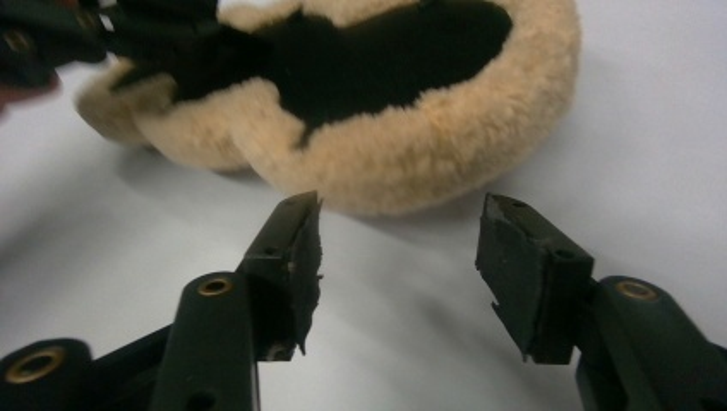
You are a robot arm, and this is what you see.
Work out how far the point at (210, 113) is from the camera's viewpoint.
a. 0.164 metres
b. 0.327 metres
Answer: a
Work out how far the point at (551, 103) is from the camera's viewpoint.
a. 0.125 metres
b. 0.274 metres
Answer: a
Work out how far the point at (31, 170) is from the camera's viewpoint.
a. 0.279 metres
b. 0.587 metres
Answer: a
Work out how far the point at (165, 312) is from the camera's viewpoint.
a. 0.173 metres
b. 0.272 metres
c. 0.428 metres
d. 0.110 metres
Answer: a
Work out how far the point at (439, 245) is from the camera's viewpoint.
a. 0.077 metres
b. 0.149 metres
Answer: b
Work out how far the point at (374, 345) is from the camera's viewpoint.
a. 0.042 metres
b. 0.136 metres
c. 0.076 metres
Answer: b
